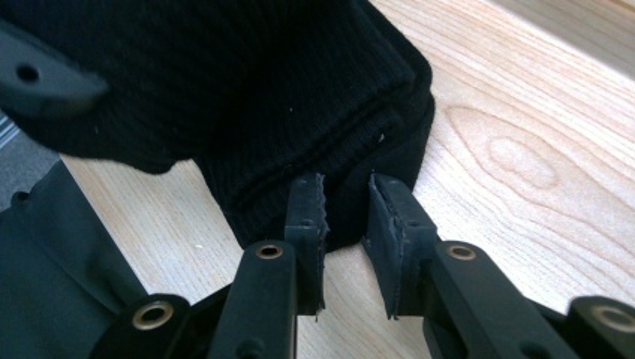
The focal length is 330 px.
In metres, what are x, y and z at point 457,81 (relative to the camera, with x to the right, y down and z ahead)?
(0.055, -0.038, 0.127)

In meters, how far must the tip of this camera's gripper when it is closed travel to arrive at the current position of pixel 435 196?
0.033

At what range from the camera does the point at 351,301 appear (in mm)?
110

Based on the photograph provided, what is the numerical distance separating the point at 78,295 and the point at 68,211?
2.22 inches

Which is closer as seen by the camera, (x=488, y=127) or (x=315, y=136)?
(x=315, y=136)

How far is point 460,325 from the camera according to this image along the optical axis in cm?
5.0

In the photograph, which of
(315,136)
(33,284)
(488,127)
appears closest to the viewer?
(315,136)

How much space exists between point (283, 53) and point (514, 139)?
0.086 metres

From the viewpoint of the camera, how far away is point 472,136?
0.119 meters

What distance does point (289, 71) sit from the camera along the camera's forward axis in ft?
0.319

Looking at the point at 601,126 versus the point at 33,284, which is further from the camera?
the point at 33,284

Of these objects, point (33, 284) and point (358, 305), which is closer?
point (358, 305)

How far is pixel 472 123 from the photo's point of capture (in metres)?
0.121

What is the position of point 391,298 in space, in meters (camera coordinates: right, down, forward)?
(0.016, 0.025, 0.069)

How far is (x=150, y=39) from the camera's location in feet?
0.201

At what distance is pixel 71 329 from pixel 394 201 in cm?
23.1

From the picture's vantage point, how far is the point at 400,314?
0.068m

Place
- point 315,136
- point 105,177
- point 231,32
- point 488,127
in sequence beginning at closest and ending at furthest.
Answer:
1. point 231,32
2. point 315,136
3. point 488,127
4. point 105,177

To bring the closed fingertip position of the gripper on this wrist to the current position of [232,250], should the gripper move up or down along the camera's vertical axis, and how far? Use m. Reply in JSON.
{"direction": "down", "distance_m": 0.021}

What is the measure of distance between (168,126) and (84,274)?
19.4 cm

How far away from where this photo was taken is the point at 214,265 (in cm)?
12.3

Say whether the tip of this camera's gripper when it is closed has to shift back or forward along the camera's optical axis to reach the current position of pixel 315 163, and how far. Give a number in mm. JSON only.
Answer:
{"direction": "back", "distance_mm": 17}

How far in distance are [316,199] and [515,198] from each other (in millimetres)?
76

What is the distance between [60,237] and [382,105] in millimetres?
234

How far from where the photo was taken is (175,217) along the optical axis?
132 millimetres

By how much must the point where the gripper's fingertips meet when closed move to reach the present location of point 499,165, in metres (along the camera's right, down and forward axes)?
(0.056, -0.011, 0.002)

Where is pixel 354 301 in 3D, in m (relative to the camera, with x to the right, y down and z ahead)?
(0.013, 0.041, 0.110)
